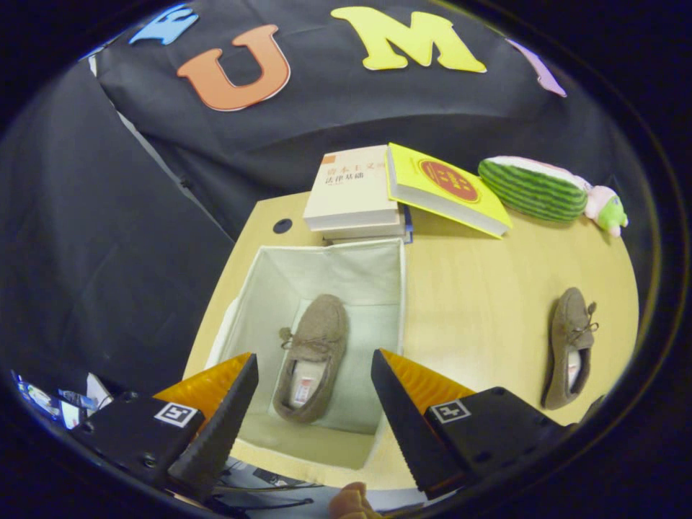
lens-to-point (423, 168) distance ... 39 cm
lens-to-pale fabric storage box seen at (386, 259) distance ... 28 cm
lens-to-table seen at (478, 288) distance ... 35 cm
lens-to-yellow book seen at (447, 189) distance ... 37 cm
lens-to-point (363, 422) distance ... 26 cm
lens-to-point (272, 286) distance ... 33 cm
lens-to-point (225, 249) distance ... 89 cm
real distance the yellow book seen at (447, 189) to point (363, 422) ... 45 cm
